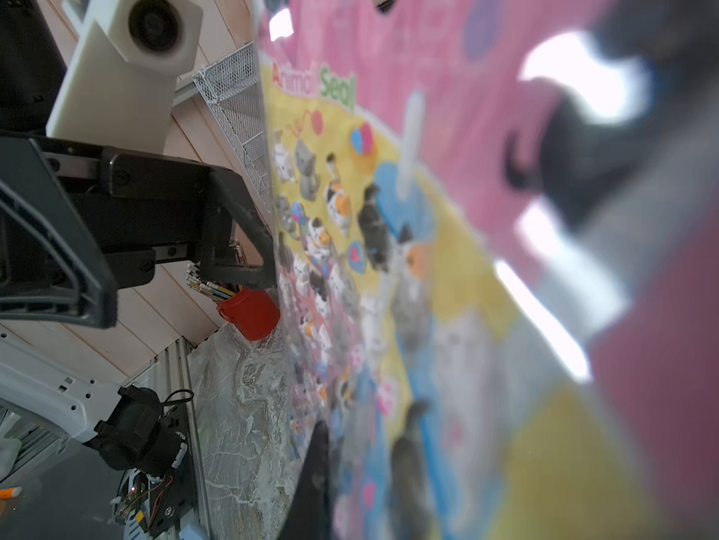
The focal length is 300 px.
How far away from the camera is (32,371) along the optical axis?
12.94 inches

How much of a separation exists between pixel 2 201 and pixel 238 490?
45.6 centimetres

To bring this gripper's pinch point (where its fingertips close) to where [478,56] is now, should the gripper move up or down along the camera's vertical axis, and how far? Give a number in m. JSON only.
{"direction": "up", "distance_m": 0.077}

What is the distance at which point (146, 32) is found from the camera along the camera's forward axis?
11.7 centimetres

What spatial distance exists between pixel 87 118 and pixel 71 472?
2.519ft

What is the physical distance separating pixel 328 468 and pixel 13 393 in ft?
1.54

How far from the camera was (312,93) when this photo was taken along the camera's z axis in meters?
0.07

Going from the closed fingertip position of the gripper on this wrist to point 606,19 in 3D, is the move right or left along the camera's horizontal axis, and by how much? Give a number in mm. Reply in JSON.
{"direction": "right", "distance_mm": 37}

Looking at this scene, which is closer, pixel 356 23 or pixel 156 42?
pixel 356 23

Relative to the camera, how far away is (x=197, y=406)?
567mm

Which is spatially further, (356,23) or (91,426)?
(91,426)

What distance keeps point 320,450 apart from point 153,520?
0.53 meters

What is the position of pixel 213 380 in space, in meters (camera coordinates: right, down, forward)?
(-0.303, 0.211, 0.603)

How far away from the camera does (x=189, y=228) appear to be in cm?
16.6

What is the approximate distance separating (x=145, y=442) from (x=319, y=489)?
1.610 feet

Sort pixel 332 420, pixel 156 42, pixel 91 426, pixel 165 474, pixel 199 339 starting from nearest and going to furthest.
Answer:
pixel 332 420 → pixel 156 42 → pixel 91 426 → pixel 165 474 → pixel 199 339

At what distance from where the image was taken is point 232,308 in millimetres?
587

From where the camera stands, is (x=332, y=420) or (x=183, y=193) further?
(x=183, y=193)

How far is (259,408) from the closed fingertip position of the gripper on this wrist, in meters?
0.48

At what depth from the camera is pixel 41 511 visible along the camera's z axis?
51.4 centimetres

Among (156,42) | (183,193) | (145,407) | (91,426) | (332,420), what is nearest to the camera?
(332,420)

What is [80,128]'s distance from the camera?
0.12 meters

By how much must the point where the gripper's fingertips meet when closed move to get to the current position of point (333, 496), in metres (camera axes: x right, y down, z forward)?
(0.001, -0.003, -0.029)

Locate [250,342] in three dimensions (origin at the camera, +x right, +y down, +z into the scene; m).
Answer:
(-0.239, 0.147, 0.642)

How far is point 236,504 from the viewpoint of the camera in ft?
1.34

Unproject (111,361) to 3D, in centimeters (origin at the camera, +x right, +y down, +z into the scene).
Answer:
(-61.0, 21.0, 69.6)

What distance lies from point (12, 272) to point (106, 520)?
22.87 inches
